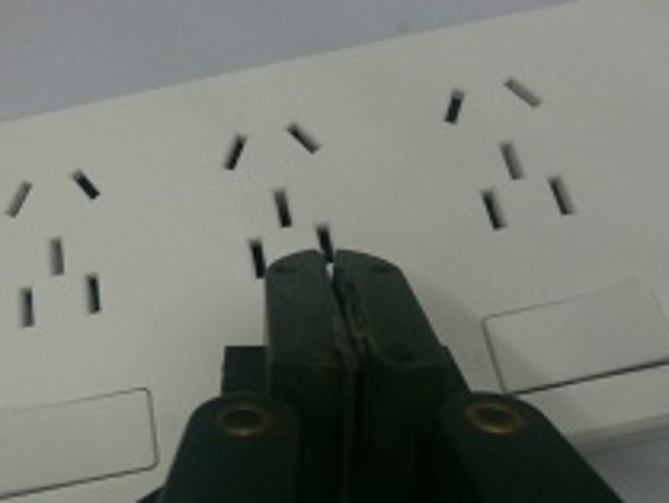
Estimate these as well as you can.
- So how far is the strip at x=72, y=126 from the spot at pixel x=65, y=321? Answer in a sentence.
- Taking depth into account, the strip at x=72, y=126 and the spot at pixel x=65, y=321 are 44 mm apart.
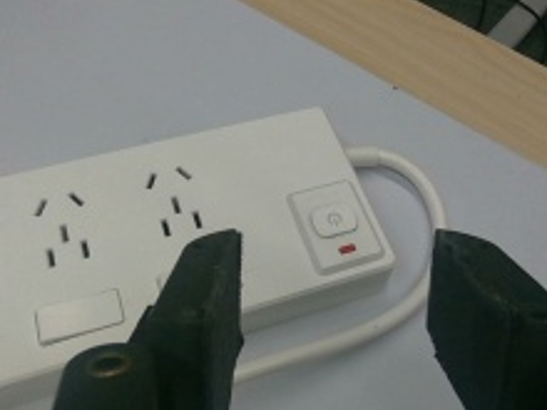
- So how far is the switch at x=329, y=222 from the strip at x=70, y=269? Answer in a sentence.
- Taking depth into account, the switch at x=329, y=222 and the strip at x=70, y=269 are 101 mm apart.
